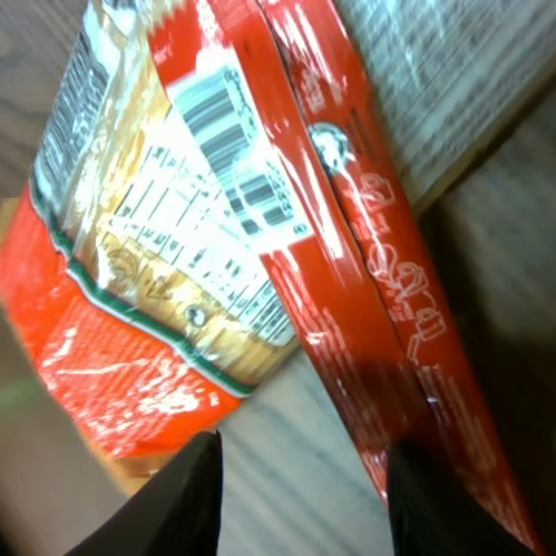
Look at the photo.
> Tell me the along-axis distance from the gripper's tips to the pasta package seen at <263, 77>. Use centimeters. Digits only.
1.3
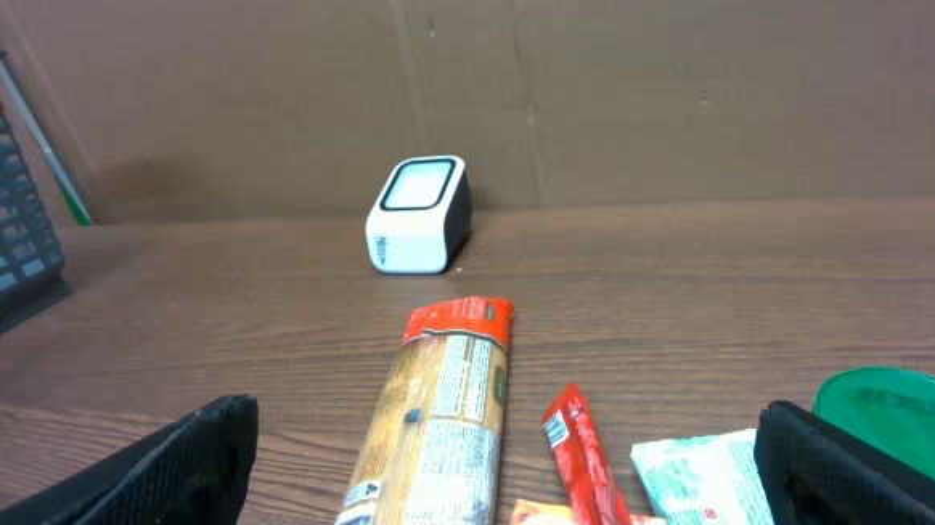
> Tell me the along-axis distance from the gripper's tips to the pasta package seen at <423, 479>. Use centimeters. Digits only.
11.9
